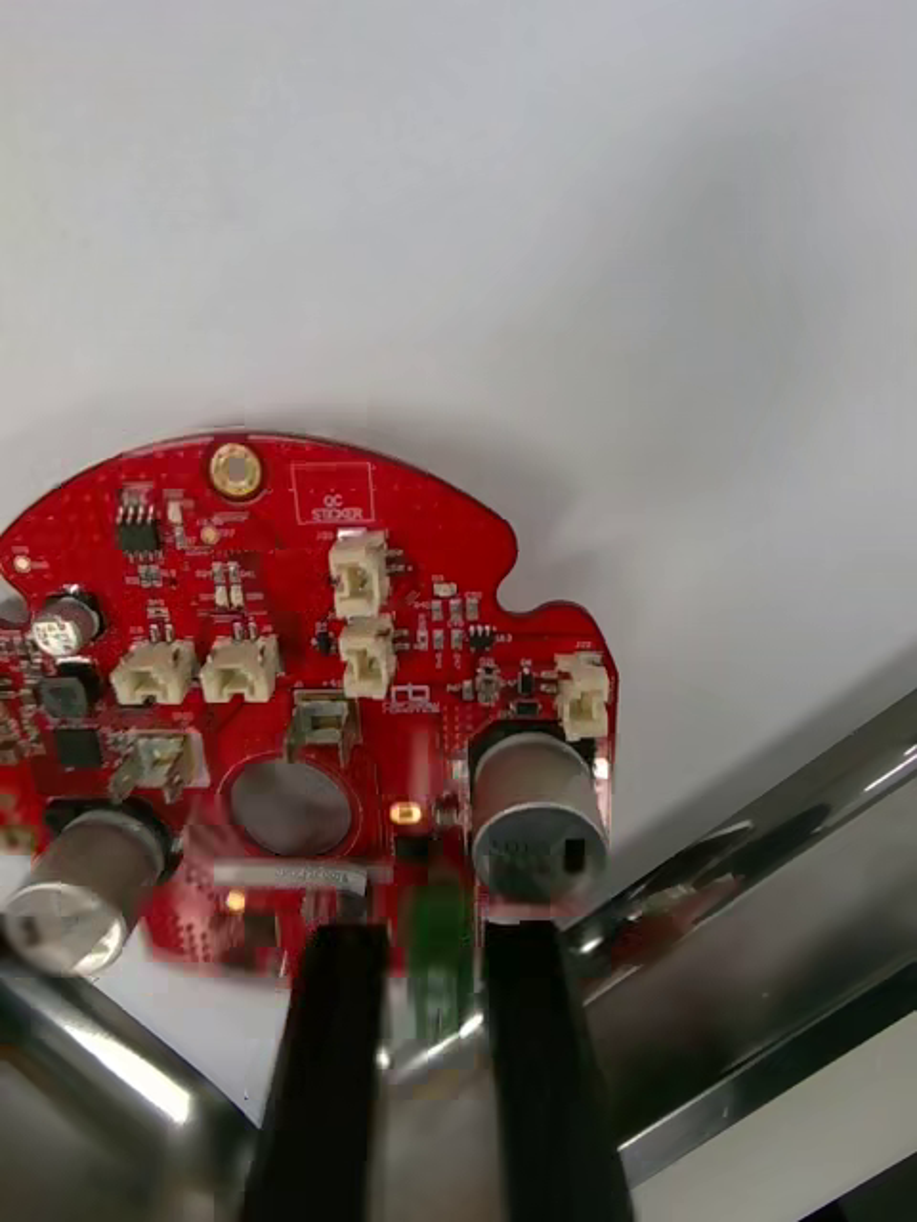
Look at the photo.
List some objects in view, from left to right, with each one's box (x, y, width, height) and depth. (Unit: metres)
1. red circuit board: [0, 432, 617, 546]; 0.090 m
2. shiny metal bar: [0, 953, 254, 269]; 0.126 m
3. shiny metal bar: [384, 695, 533, 527]; 0.123 m

